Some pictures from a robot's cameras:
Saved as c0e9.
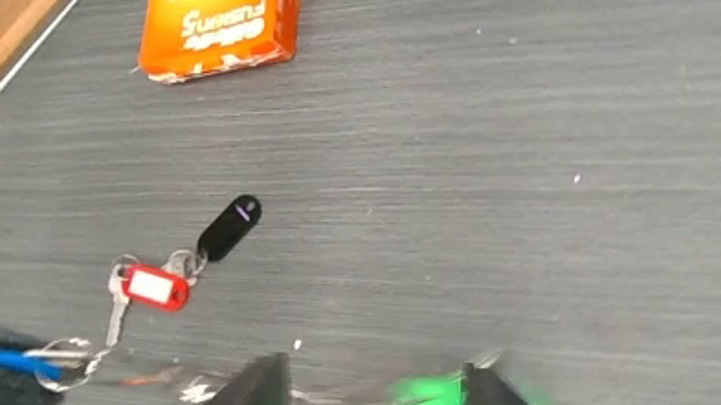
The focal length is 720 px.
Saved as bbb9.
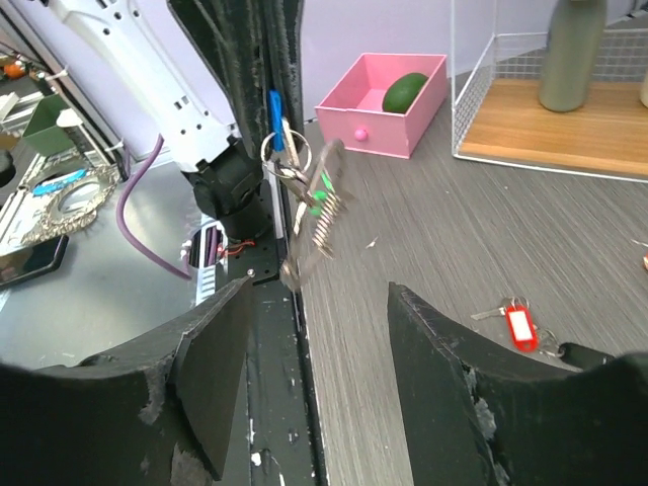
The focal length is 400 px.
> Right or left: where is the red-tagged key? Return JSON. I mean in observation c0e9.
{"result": "left"}
